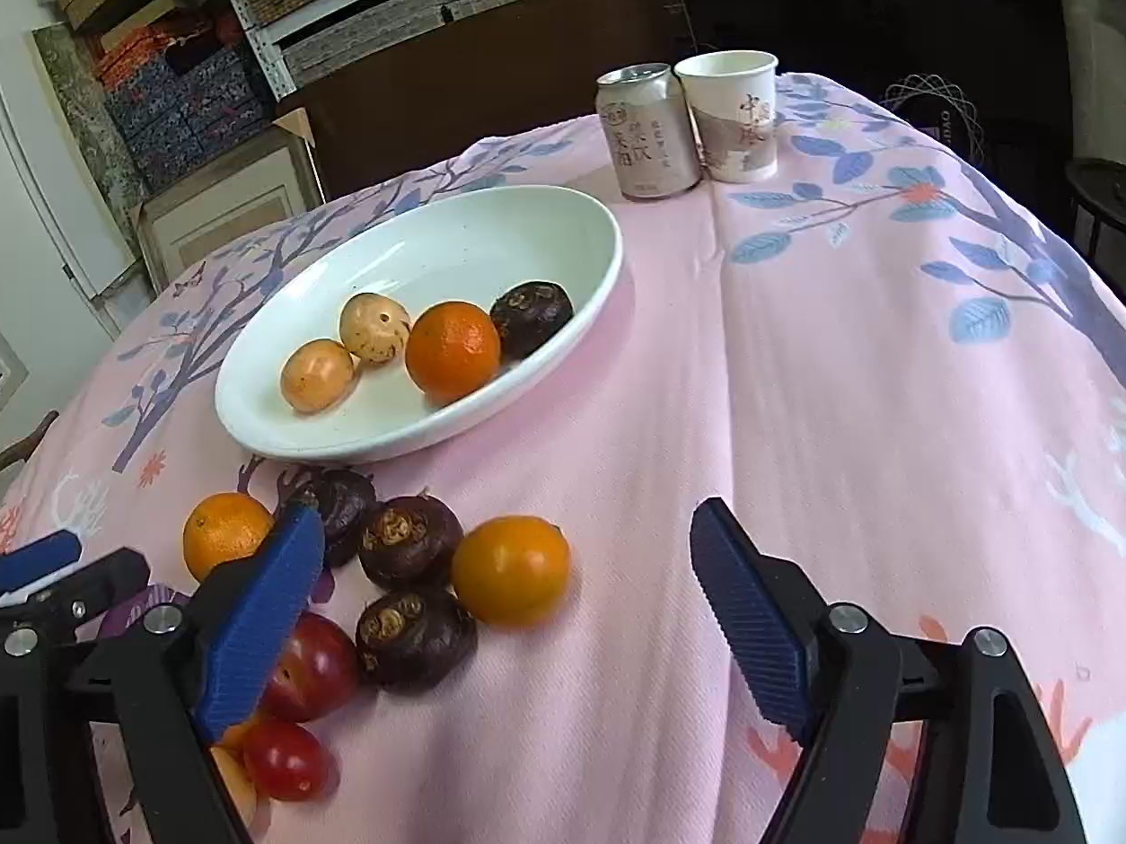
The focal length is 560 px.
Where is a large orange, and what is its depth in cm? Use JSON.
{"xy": [453, 349], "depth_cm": 24.4}
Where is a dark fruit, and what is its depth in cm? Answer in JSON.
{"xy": [413, 637], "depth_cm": 15.8}
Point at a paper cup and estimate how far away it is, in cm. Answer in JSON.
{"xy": [727, 85], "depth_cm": 30.2}
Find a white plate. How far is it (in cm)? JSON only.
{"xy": [478, 243], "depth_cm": 39.5}
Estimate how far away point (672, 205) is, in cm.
36.1
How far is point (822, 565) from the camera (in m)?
0.14
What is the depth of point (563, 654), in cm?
15.8
